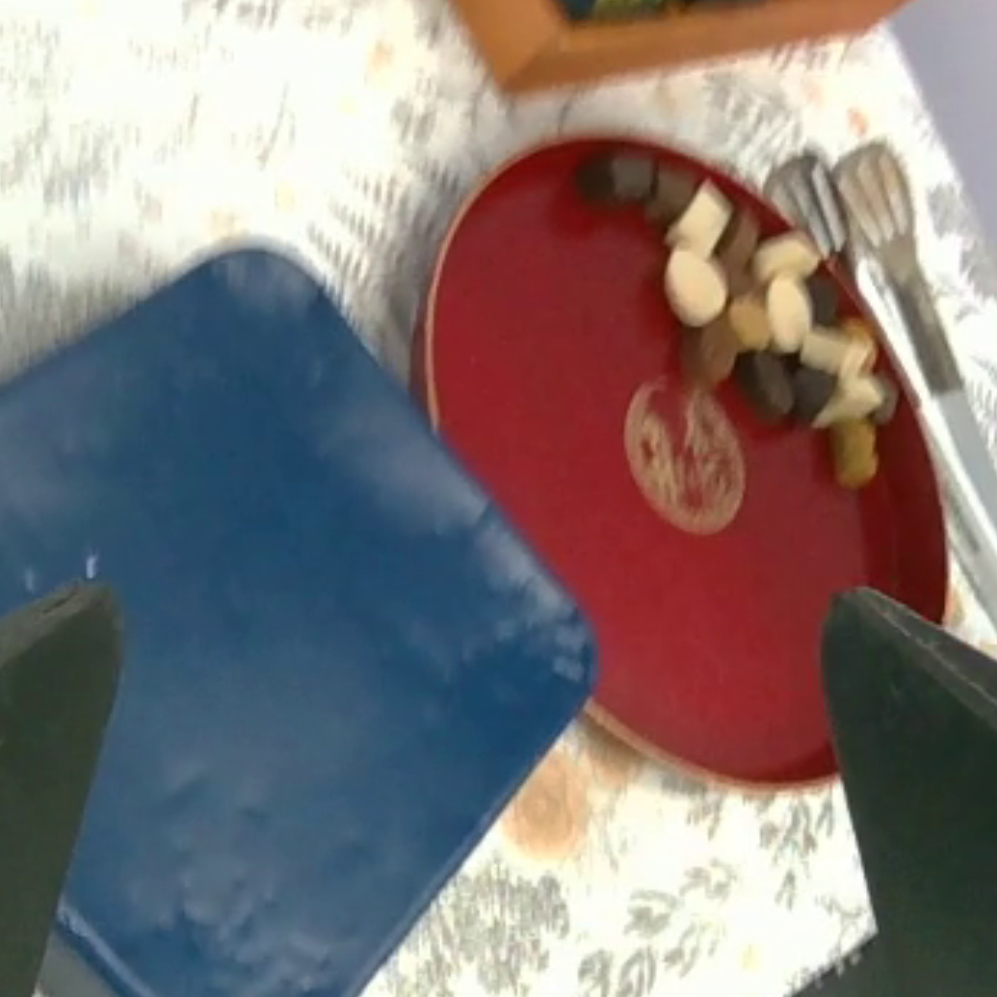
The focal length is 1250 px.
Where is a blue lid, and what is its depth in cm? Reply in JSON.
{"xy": [206, 463], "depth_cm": 35.3}
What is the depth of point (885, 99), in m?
0.79
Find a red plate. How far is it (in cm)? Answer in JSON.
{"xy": [709, 550], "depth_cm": 54.4}
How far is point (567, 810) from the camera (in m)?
0.46
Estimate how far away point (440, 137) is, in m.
0.55
